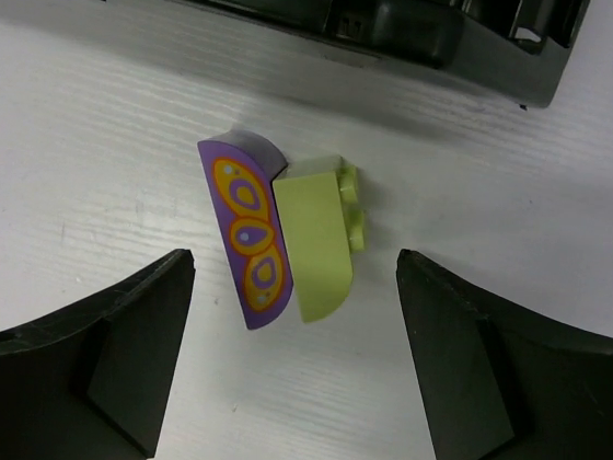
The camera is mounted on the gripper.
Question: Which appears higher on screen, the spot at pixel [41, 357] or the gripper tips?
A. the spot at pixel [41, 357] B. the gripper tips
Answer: B.

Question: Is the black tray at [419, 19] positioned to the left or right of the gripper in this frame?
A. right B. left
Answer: A.

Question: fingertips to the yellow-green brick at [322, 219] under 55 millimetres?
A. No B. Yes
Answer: B.

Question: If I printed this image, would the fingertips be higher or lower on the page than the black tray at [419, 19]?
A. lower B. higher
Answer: A.

